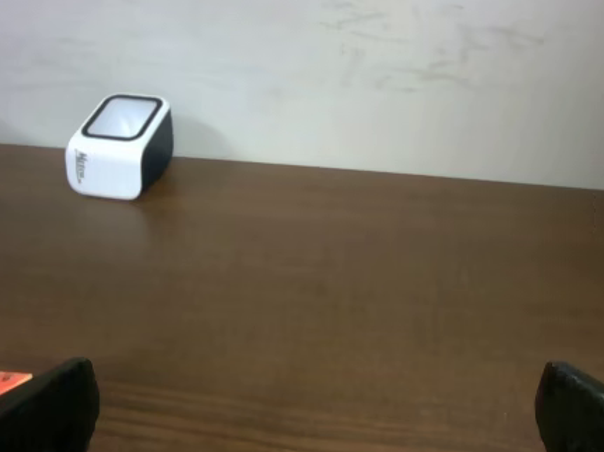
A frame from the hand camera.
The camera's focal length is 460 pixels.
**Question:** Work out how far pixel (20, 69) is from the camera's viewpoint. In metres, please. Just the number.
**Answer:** 0.606

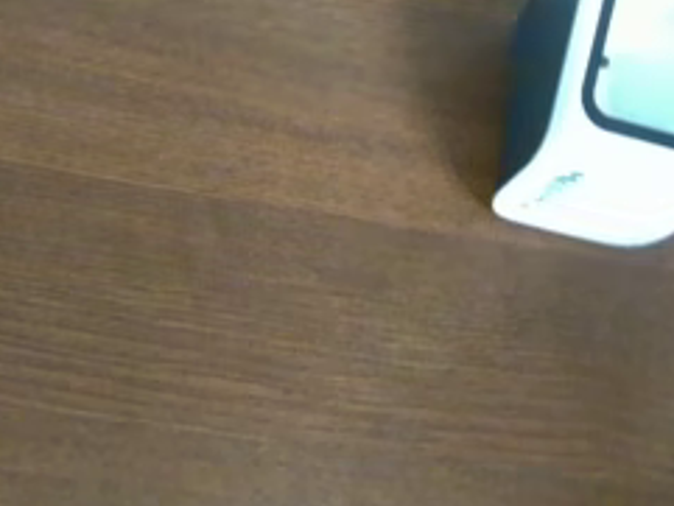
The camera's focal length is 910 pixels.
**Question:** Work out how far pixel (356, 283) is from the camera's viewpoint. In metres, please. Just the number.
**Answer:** 0.425

